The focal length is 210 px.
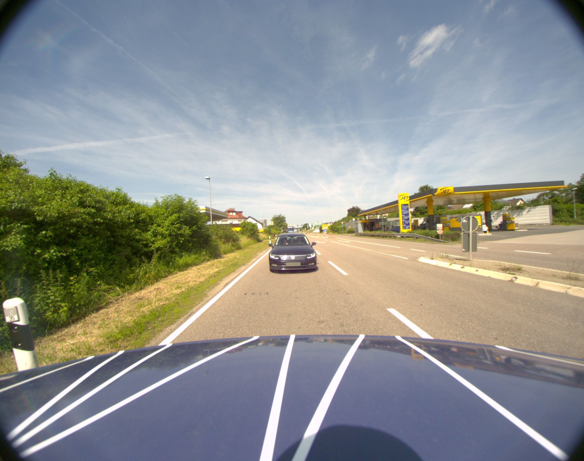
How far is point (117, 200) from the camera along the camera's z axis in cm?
819

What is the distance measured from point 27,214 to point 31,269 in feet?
4.58

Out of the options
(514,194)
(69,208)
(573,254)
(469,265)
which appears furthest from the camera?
(514,194)

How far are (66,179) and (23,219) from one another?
180 centimetres

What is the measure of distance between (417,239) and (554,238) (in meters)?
9.44

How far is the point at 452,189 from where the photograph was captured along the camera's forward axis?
24.9 m

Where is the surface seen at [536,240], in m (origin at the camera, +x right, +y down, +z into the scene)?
(19.21, 0.62, 16.17)

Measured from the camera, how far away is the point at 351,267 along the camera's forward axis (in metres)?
8.80

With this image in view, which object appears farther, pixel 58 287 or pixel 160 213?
pixel 160 213

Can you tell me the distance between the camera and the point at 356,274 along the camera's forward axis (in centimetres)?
758

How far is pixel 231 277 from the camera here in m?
7.81

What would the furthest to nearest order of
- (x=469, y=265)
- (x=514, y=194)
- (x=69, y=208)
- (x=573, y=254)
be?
(x=514, y=194) > (x=573, y=254) > (x=469, y=265) > (x=69, y=208)

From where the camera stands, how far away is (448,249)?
13.8m

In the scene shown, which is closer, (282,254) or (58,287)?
(58,287)

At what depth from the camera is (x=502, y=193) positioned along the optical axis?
2679 cm

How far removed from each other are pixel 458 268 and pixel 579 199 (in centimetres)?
6033

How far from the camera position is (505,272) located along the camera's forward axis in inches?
227

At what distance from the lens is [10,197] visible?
15.8ft

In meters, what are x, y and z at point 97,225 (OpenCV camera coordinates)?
(-5.81, -0.22, 6.10)

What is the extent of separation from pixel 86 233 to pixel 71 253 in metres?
0.70

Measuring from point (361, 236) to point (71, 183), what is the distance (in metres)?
36.2

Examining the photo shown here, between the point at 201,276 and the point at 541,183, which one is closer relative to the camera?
the point at 201,276

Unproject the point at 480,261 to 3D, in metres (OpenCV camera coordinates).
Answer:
(8.31, 1.29, 9.09)
